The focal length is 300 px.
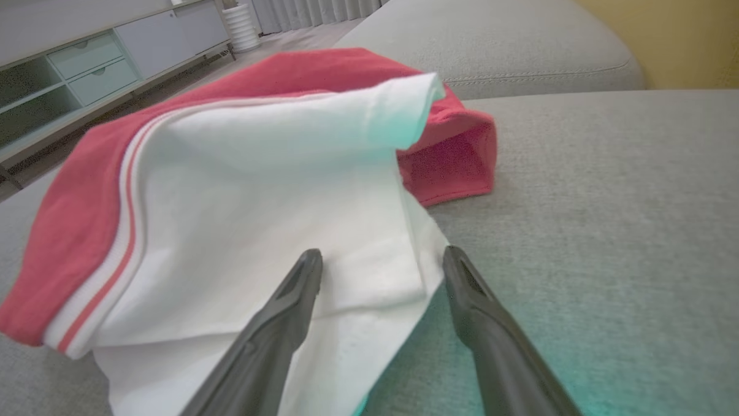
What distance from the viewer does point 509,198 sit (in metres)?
0.141

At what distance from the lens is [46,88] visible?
1630mm

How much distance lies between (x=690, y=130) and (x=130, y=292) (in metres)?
0.280

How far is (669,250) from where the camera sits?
0.103 m

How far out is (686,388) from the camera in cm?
7.1

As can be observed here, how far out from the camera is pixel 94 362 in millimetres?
121

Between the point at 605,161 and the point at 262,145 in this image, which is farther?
the point at 605,161

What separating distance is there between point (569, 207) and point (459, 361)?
0.086 m

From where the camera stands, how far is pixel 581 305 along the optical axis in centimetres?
9.4

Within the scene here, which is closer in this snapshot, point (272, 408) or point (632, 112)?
point (272, 408)

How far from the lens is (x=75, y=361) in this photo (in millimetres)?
124

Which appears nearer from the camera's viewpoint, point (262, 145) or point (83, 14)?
point (262, 145)

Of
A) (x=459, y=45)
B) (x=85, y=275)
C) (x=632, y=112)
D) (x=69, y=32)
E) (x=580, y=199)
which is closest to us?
(x=85, y=275)

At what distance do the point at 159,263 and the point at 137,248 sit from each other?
1.0cm

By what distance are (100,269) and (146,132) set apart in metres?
0.053

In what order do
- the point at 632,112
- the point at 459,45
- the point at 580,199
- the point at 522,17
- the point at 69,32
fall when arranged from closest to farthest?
1. the point at 580,199
2. the point at 632,112
3. the point at 459,45
4. the point at 522,17
5. the point at 69,32

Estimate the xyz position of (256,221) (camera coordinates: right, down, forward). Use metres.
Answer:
(-0.045, 0.006, 0.120)

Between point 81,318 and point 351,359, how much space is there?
0.094 meters

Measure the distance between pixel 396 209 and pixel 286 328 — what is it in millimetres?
55

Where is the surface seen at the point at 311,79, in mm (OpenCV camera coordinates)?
(-29, -64, 158)

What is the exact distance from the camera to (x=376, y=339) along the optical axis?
3.51 inches

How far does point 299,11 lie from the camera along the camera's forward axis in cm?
347.2

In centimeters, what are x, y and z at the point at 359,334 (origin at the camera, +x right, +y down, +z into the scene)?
(-0.3, 3.9, 9.1)
